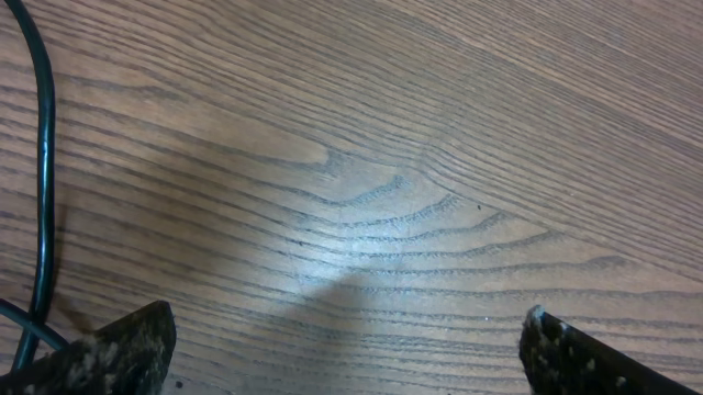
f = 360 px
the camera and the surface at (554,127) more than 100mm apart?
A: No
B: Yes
B
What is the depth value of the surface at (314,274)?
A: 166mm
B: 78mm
A
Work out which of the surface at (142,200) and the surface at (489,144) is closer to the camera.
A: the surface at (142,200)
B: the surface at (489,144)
A
